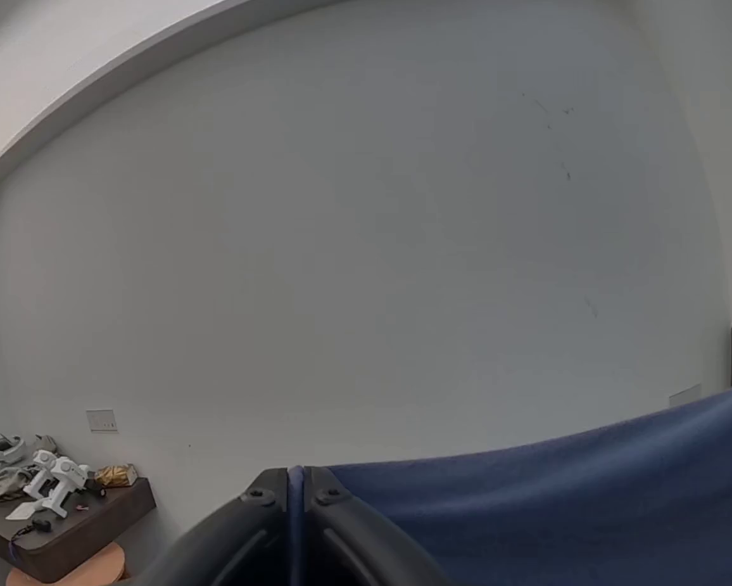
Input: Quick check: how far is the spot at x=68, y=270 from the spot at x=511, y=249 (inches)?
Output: Around 64.8 in
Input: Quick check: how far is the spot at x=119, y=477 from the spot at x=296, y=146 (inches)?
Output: Around 52.8 in
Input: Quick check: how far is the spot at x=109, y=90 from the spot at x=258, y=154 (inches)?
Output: Around 31.3 in
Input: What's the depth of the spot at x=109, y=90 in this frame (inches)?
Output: Around 42.0 in
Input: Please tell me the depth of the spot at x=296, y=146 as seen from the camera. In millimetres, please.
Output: Around 1045 mm
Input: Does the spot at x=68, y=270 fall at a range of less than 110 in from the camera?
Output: Yep
